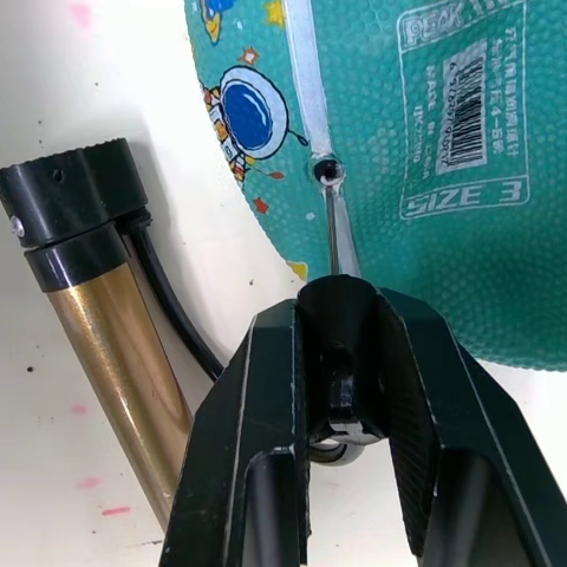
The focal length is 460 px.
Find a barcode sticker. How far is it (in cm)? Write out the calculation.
Pixel: (462, 148)
Opposite edges: (461, 52), (461, 168)
Span in the image = 168 - 52 = 116 px
Physical span ≈ 2.6 cm
Distance = focal length * physical span / span in the image = 460 * 2.6 / 116 = 10.3 cm
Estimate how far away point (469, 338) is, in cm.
11.7
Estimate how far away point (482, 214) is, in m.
0.112
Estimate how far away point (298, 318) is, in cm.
8.9
